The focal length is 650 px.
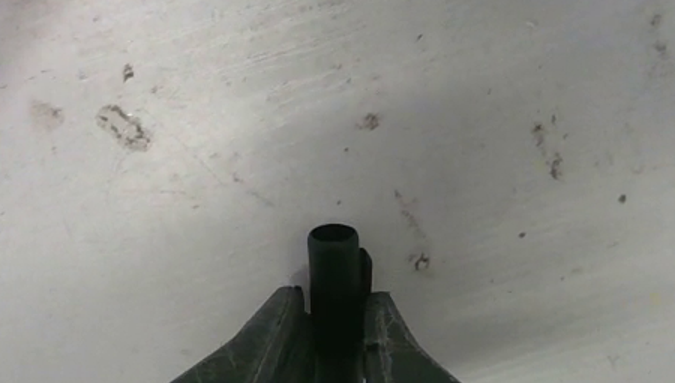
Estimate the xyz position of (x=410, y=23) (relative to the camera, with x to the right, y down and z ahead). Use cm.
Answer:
(1.4, -3.3, 13.0)

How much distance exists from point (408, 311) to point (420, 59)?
6.0cm

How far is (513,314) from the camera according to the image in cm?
15.5

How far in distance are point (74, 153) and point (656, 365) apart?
0.15 metres

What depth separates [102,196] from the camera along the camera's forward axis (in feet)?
0.48

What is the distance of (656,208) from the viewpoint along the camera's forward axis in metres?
0.14

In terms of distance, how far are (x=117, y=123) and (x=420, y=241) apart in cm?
7.1

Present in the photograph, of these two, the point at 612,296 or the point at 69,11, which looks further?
the point at 612,296

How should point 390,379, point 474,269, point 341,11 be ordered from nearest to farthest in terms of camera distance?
point 390,379 → point 341,11 → point 474,269

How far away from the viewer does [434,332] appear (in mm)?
157

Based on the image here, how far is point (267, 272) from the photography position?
0.15m

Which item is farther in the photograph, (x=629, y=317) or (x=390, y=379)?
(x=629, y=317)

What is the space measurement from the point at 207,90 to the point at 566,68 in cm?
7.4

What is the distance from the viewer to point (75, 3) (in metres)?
0.13

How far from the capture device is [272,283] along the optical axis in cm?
15.3

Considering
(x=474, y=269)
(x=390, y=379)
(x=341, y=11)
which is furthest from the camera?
(x=474, y=269)

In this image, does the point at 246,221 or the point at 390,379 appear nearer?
the point at 390,379

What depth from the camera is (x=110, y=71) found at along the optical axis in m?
0.14

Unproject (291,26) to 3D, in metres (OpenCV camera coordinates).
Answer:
(-0.009, -0.033, 0.131)

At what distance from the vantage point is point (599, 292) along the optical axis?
0.499 ft

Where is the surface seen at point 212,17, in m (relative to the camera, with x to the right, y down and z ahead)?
(-0.025, -0.034, 0.131)

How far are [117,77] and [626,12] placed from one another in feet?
0.34
